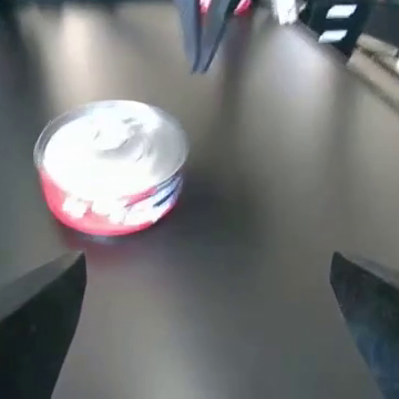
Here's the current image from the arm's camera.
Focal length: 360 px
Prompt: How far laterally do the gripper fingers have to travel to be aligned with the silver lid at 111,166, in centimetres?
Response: left 4.5

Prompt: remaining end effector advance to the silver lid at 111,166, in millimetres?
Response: 84

